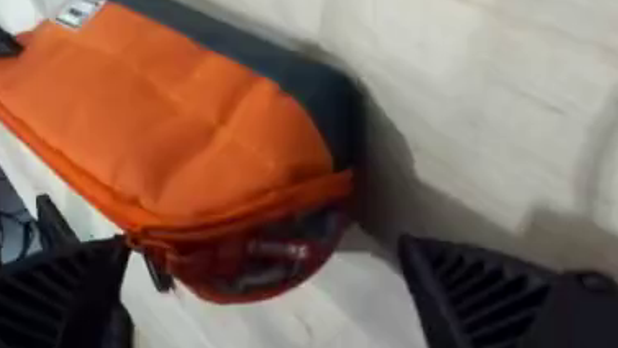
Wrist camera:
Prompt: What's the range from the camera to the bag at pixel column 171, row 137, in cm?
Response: Estimated at 20.4 centimeters.

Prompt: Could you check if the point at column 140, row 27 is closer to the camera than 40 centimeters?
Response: yes

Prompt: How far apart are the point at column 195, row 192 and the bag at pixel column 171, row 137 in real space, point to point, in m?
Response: I'd say 0.028 meters.

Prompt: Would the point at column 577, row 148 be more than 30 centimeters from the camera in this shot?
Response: no

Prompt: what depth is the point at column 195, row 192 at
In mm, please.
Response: Around 187 millimeters.

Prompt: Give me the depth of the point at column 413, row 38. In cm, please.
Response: 20.0 centimeters.

